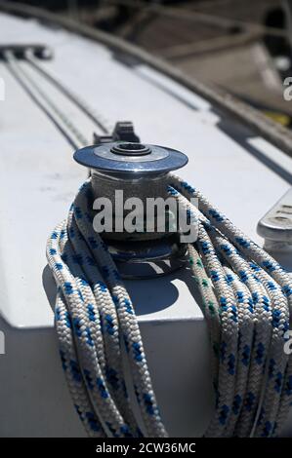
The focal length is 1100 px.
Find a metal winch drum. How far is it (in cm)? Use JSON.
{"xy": [144, 186], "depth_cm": 105.7}
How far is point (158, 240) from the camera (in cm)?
108.4
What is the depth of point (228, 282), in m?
1.029
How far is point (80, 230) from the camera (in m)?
1.076
